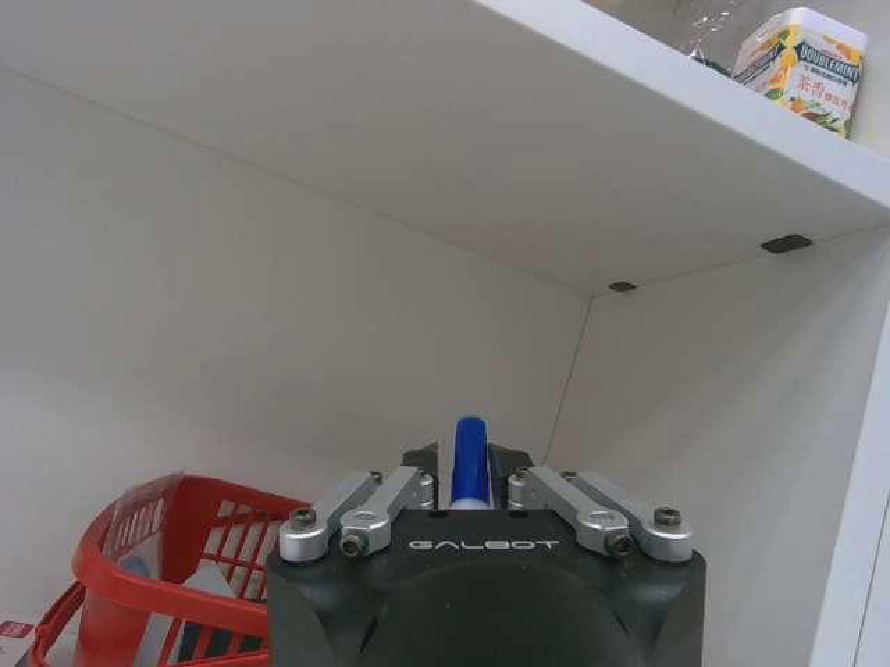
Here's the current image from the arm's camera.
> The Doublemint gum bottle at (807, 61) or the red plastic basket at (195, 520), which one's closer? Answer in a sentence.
Comparing the red plastic basket at (195, 520) and the Doublemint gum bottle at (807, 61), the smaller distance from the camera belongs to the Doublemint gum bottle.
